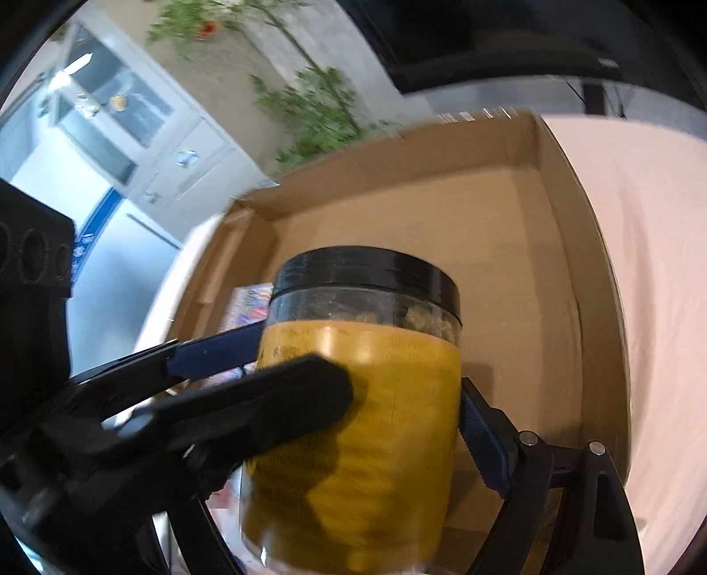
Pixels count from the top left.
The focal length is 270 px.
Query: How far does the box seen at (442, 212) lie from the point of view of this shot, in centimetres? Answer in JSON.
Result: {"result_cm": 23.8}
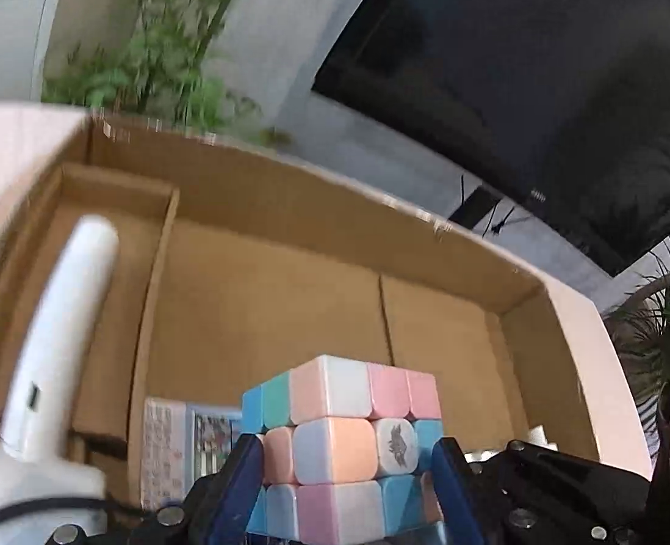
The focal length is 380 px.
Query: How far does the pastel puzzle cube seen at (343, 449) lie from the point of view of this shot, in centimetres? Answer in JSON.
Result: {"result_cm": 10.1}
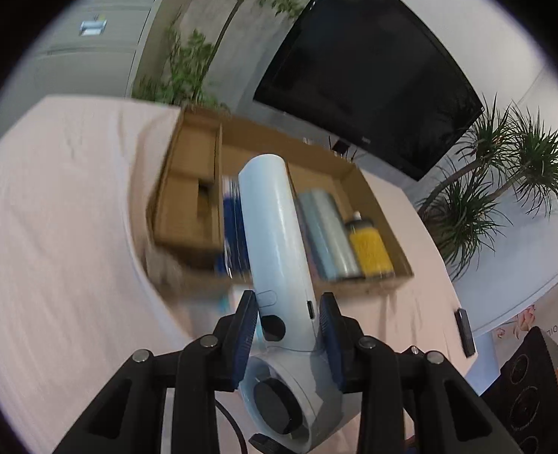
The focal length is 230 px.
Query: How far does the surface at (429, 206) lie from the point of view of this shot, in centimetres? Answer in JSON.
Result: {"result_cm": 135.8}
